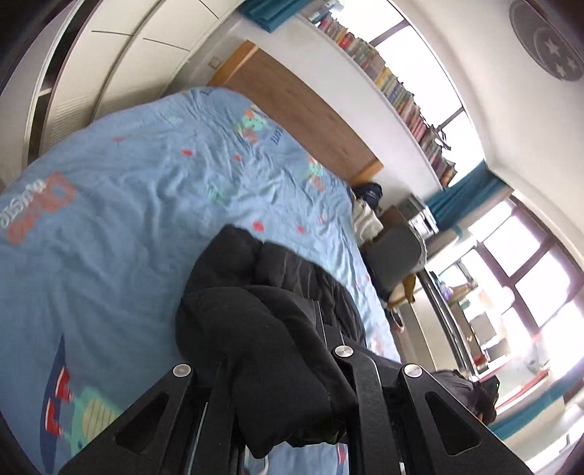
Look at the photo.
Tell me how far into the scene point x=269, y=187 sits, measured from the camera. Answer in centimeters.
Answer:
The camera is 94.2cm from point x=269, y=187.
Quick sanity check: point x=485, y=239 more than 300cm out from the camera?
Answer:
Nope.
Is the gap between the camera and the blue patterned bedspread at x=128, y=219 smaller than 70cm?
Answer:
Yep.
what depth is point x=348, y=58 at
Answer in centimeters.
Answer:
122.8cm.
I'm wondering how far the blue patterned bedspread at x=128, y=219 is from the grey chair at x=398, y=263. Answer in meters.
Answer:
It's about 1.616m.
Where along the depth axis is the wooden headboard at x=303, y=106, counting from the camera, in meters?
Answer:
Around 1.451m.
